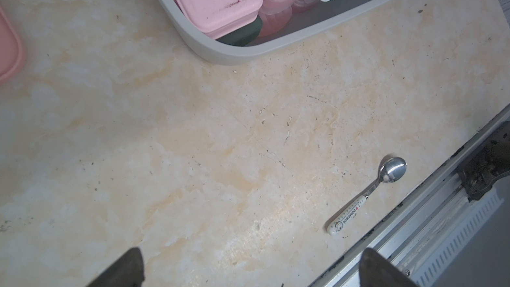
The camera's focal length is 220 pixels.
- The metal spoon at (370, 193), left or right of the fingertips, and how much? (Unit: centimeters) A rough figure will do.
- 20 centimeters right
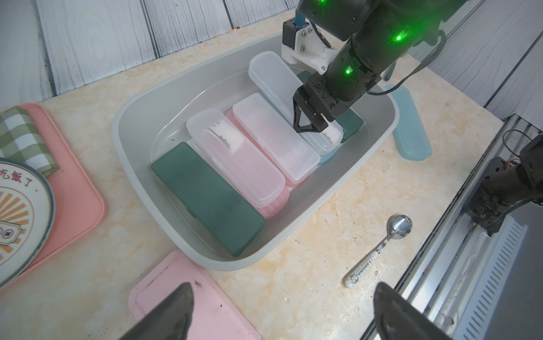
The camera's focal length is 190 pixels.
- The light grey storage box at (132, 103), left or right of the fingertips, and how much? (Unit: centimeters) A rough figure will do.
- 23 centimeters left
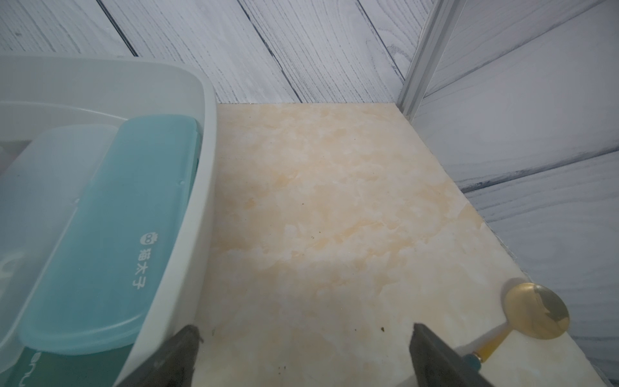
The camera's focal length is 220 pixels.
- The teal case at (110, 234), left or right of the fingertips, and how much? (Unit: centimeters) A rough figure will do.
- 13 centimeters left
